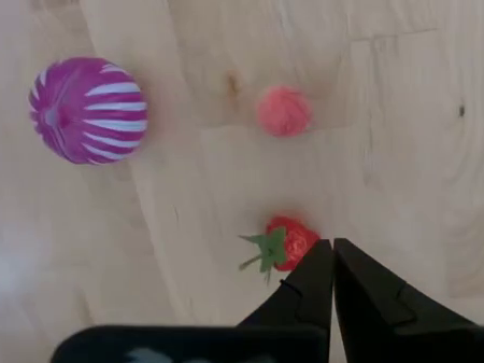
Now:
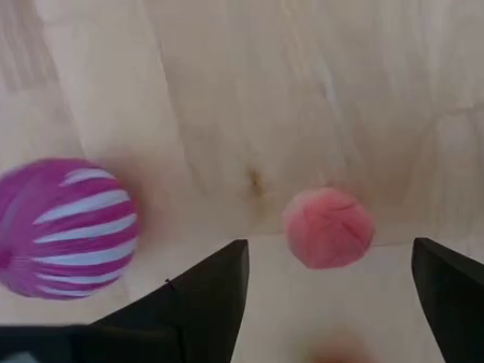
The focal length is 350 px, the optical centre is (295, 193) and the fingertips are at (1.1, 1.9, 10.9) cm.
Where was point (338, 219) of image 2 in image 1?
[291, 99]
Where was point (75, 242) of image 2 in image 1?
[113, 112]
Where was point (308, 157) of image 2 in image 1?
[269, 66]
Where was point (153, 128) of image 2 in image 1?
[156, 40]
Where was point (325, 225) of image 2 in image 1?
[283, 101]
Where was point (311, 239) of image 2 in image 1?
[275, 110]
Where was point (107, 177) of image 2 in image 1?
[126, 73]
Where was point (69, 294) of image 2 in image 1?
[105, 155]
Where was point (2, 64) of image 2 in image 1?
out of view
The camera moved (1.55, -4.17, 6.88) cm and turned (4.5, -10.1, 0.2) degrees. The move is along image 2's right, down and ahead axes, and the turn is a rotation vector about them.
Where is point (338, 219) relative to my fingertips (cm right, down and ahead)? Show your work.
Match in image 1: (291, 99)
Lens distortion: small
Corrected for the turn = (291, 99) rotated by (-4.5, 10.1, -0.2) degrees = (352, 127)
Disparity in y = 127 - 219 = -92 px
Pixels from centre = 127 - 193 = -66 px
Depth = (focal length * move down - pixels from centre * move ahead) / disparity = (350 * (-4.17) - (-66) * 6.88) / (-92) = (-1459.5 - (-454.08)) / (-92) = -1005.42 / (-92) = 10.9 cm
Right of the camera = (x - centre x) * depth / focal length = (338 - 295) * 10.9 / 350 = 1.3 cm
Down from the camera = (y - centre y) * depth / focal length = (219 - 193) * 10.9 / 350 = 0.8 cm
From the fingertips = (right, down, depth) - fingertips = (1.3, 0.8, 10.9) - (1.1, 1.9, 10.9) = (0.2, -1.1, 0.0) cm
Between the fingers? yes
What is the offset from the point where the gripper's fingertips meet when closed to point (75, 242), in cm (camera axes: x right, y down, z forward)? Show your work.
Match in image 1: (113, 112)
Lens distortion: small
Corrected for the turn = (113, 112) rotated by (-4.5, 10.1, -0.2) degrees = (187, 146)
Disparity in x = 187 - 75 = 112 px
Pixels from centre = 187 - 295 = -108 px
Depth = (focal length * move right - pixels from centre * move ahead) / disparity = (350 * 1.55 - (-108) * 6.88) / 112 = (542.5 - (-743.04)) / 112 = 1285.54 / 112 = 11.5 cm
Right of the camera = (x - centre x) * depth / focal length = (75 - 295) * 11.5 / 350 = -7.2 cm
Down from the camera = (y - centre y) * depth / focal length = (242 - 193) * 11.5 / 350 = 1.6 cm
From the fingertips = (right, down, depth) - fingertips = (-7.2, 1.6, 11.5) - (1.1, 1.9, 10.9) = (-8.3, -0.3, 0.6) cm
Between the fingers? no
